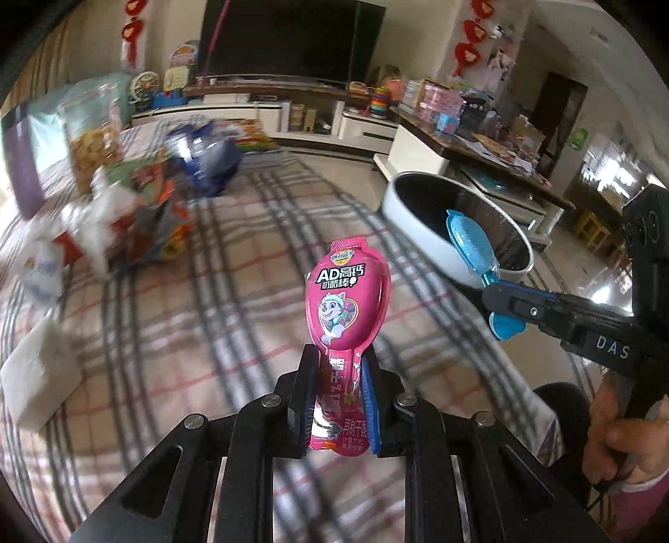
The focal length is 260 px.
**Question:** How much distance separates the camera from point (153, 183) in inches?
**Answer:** 7.7in

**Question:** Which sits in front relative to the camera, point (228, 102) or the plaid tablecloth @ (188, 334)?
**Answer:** The plaid tablecloth @ (188, 334)

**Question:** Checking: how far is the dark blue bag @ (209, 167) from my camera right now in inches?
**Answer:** 7.7in

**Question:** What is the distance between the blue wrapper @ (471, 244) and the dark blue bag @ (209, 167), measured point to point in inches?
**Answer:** 8.9in

